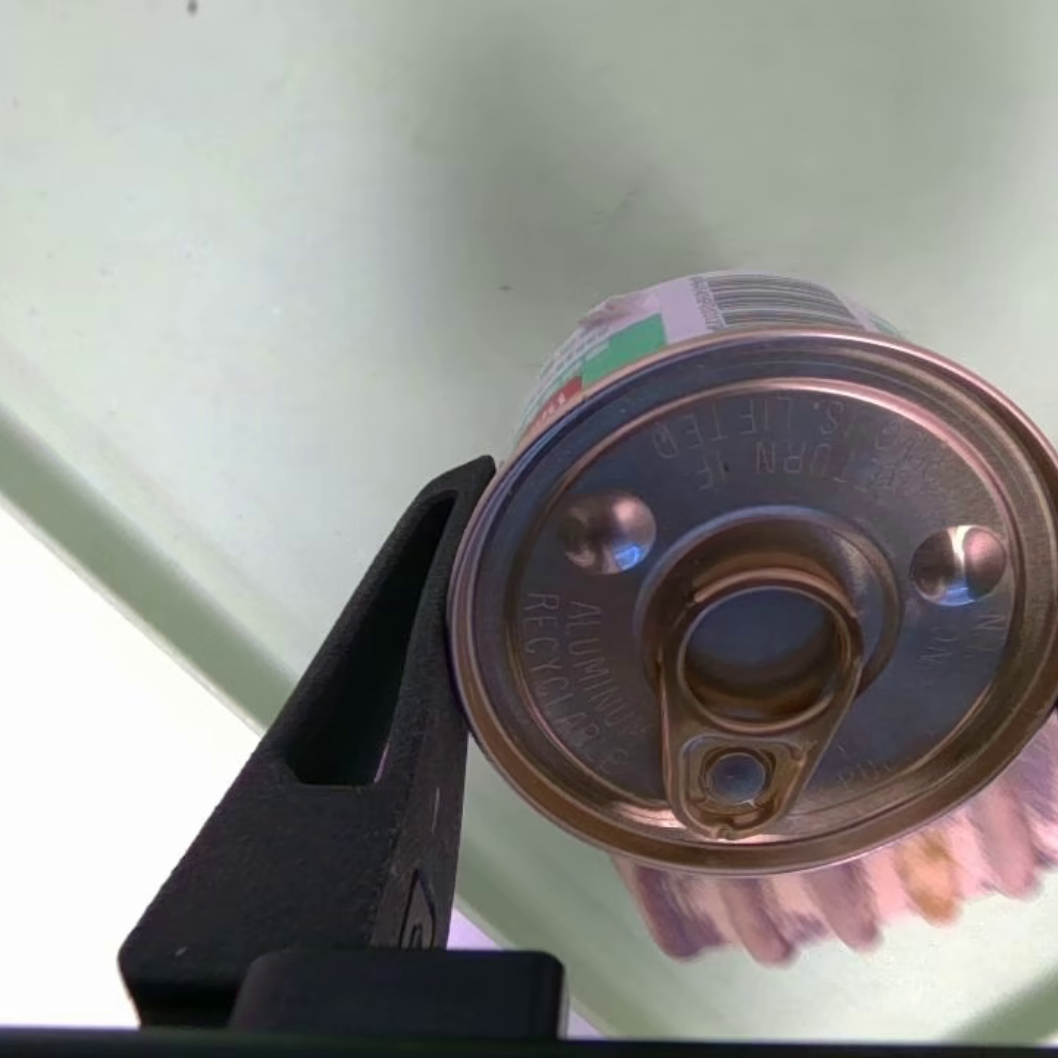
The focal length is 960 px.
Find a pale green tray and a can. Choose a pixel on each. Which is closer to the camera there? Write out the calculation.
Pale green tray: pixel (204, 240), depth ~ 17.2 cm
Can: pixel (772, 578), depth ~ 9.3 cm
Compare the depths: 9.3 < 17.2
Closer to the camera: can
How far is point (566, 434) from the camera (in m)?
0.091
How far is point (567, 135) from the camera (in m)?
0.170
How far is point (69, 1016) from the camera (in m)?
0.233
